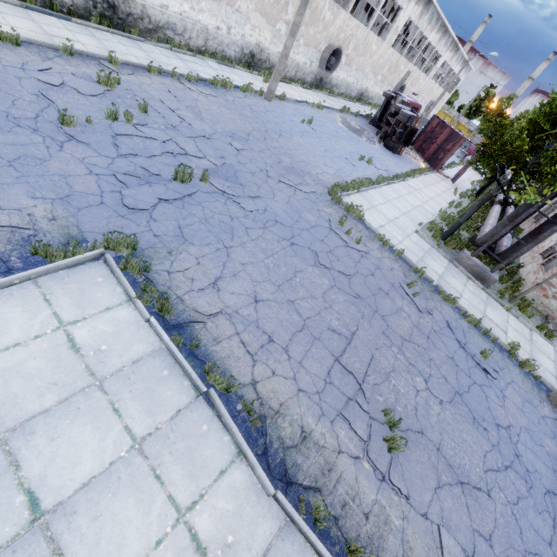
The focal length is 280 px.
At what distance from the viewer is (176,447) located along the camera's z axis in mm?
3705

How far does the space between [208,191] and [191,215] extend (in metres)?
1.35

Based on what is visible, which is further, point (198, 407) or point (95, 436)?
point (198, 407)

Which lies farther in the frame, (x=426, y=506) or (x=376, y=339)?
(x=376, y=339)

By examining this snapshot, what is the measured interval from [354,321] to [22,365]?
6174mm

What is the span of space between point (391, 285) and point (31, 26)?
1489 cm

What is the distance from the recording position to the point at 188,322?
4.89 metres

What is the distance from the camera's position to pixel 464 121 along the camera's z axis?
69812mm

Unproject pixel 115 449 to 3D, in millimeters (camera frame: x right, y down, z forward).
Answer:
(-2008, 2105, 3428)

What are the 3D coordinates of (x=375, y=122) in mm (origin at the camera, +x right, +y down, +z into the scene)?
(9081, -14619, 26062)

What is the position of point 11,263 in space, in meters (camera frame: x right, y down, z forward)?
(-4.12, -0.23, 4.30)

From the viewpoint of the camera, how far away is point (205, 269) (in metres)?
5.80

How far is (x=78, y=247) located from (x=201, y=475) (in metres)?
4.25

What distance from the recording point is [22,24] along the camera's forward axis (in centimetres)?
929

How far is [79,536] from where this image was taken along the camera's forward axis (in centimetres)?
287

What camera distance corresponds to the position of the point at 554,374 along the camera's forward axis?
9773mm

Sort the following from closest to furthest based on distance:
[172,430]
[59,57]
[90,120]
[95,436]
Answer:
[95,436] < [172,430] < [90,120] < [59,57]

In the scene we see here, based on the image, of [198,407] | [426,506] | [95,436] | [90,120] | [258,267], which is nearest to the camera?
[95,436]

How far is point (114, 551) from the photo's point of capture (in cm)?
291

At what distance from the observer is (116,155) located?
705 centimetres

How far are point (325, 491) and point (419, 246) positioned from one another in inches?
411

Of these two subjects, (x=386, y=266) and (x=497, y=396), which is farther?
(x=386, y=266)

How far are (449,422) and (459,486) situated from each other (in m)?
1.23
